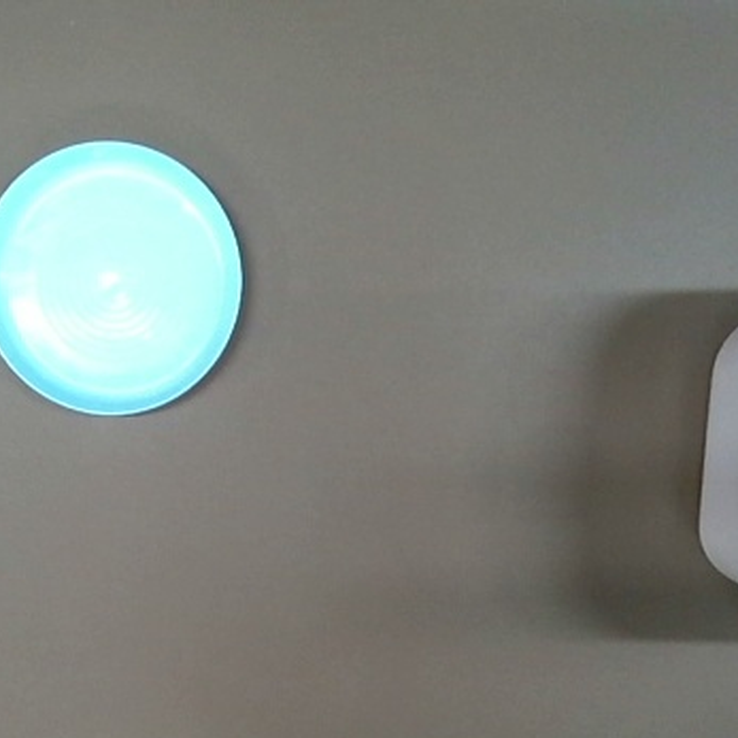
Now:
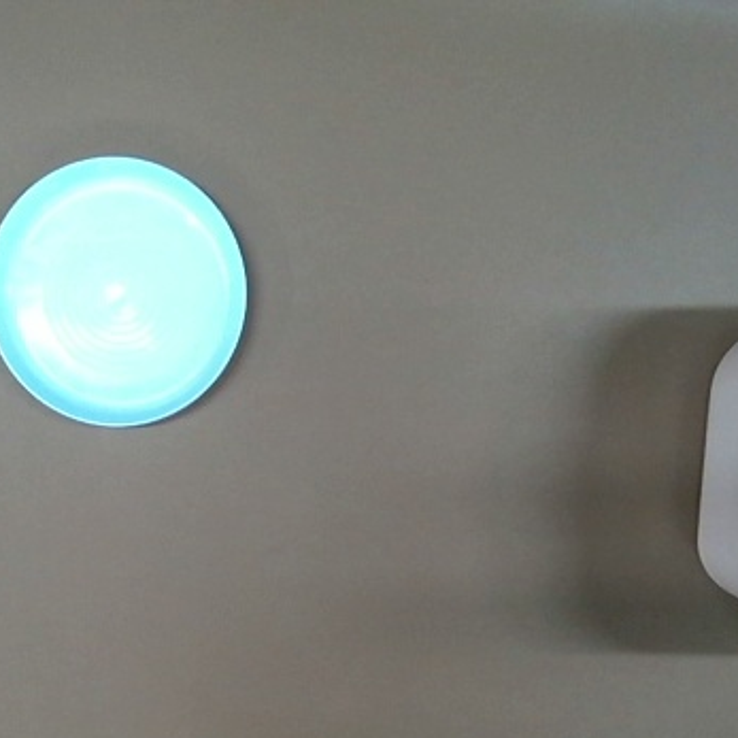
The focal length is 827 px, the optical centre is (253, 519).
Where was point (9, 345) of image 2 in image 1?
[3, 334]
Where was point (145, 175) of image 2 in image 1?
[140, 160]
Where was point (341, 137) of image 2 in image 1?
[337, 119]
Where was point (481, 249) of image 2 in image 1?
[479, 233]
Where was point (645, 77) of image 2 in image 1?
[646, 56]
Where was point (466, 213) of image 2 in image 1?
[464, 196]
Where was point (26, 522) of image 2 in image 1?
[22, 512]
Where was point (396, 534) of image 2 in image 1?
[395, 522]
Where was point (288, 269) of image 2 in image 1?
[283, 254]
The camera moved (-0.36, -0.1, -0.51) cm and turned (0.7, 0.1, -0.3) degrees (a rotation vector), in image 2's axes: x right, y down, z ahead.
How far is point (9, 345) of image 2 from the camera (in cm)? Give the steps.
Match in image 1: (3, 334)
Lens distortion: small
Without the rotation = (3, 334) rotated by (-0.7, -0.1, 0.3) degrees = (3, 343)
Parallax in x = 3 − 9 = -6 px, too small to triangulate
Depth ≈ 58.7 cm
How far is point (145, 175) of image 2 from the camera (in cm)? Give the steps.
Match in image 1: (140, 160)
Lens distortion: small
Without the rotation = (140, 160) rotated by (-0.7, -0.1, 0.3) degrees = (141, 171)
Parallax in x = 141 − 145 = -4 px, too small to triangulate
Depth ≈ 57.0 cm
